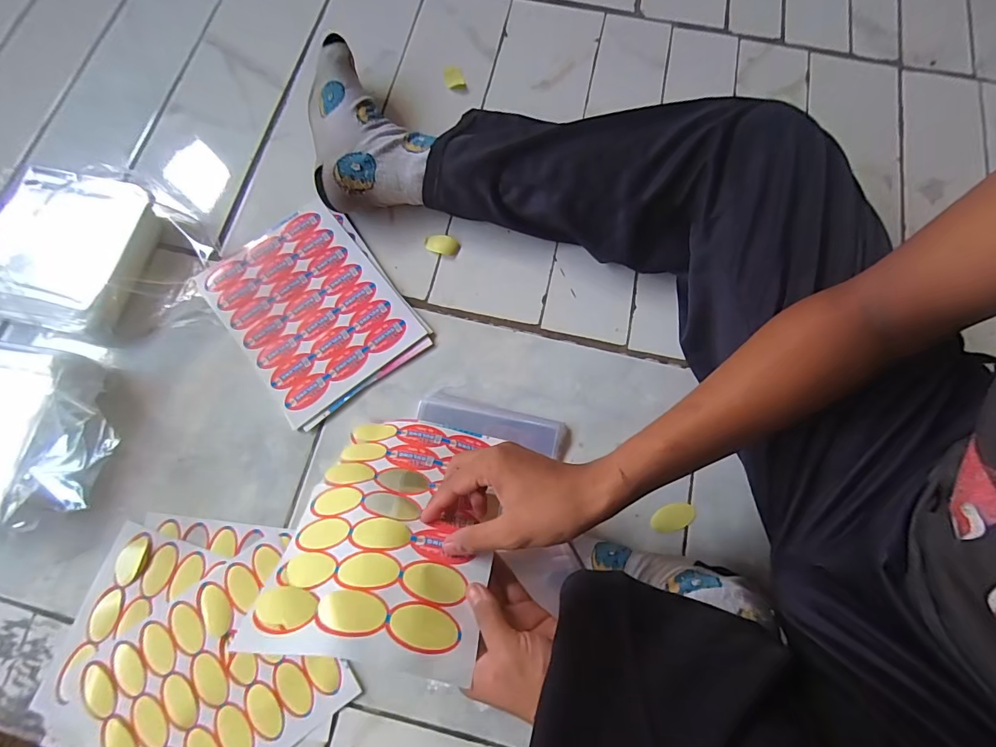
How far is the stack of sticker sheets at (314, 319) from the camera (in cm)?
50.5
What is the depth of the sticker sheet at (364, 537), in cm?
36.9
